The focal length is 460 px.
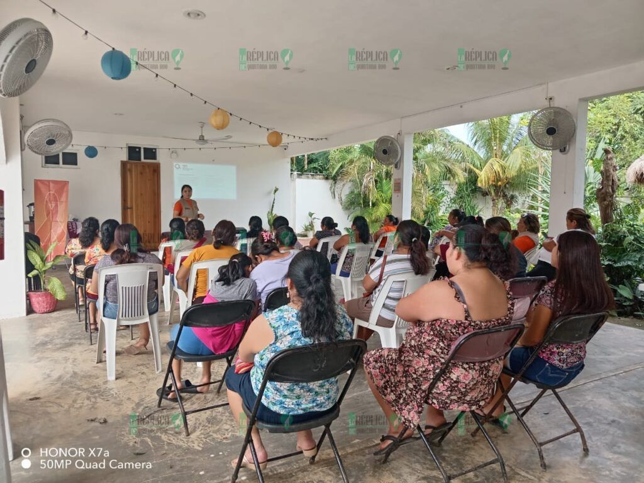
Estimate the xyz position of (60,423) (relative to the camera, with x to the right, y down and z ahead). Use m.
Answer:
(-1.44, 1.00, 2.55)

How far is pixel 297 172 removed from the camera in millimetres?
14422

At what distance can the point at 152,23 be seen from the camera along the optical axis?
405 cm

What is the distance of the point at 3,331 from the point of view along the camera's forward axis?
176 inches

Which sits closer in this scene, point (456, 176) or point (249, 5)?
point (249, 5)

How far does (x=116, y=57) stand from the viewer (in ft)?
11.7

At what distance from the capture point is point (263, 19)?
13.0 ft

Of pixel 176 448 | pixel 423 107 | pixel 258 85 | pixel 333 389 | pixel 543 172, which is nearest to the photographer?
pixel 333 389

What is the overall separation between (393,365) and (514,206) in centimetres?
1004

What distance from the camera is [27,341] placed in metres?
4.07

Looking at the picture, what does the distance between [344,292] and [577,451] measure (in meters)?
3.03

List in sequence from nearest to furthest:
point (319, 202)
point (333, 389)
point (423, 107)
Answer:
point (333, 389), point (423, 107), point (319, 202)

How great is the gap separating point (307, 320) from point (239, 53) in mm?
3900

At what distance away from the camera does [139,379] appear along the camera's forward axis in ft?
10.5

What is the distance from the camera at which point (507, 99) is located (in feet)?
21.3

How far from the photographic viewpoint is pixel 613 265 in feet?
18.4

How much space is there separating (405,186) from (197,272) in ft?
19.2

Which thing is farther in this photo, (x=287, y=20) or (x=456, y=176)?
(x=456, y=176)

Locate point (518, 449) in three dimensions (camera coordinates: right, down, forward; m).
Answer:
(0.99, 1.05, 2.35)

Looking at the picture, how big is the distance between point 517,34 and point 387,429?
12.1 feet

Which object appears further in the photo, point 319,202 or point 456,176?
point 319,202

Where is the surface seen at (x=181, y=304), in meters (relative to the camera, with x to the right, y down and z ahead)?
(-1.27, 0.56, 4.18)

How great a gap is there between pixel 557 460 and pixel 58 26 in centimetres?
494
